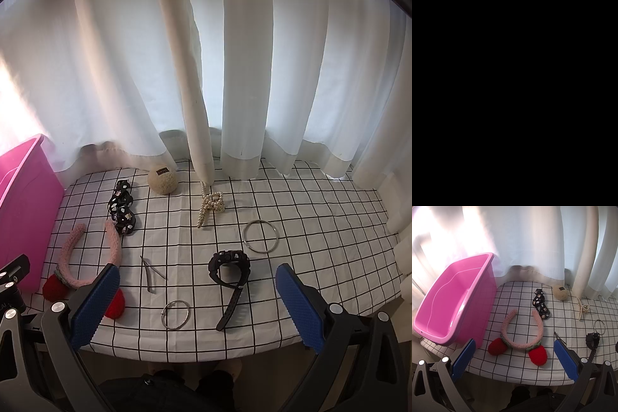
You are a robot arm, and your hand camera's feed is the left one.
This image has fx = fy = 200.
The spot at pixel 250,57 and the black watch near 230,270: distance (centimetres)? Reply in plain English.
A straight line from the spot at pixel 250,57 to the black watch near 230,270 would be 35.5 cm long.
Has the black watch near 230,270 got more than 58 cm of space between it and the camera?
No
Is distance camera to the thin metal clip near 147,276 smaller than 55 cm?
Yes
